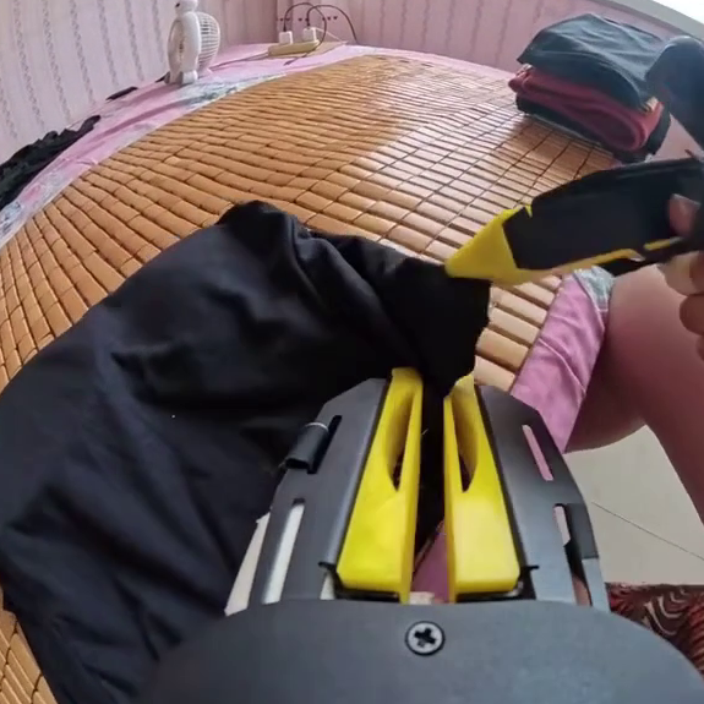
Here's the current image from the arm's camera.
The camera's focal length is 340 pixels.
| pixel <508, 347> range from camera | 11.2 in |
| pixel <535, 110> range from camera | 23.7 in |
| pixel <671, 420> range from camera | 9.8 in |
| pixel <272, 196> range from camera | 18.5 in |
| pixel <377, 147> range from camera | 21.2 in |
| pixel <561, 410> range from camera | 11.2 in |
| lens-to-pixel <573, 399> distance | 11.6 in |
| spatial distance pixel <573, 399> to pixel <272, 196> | 18.4 in |
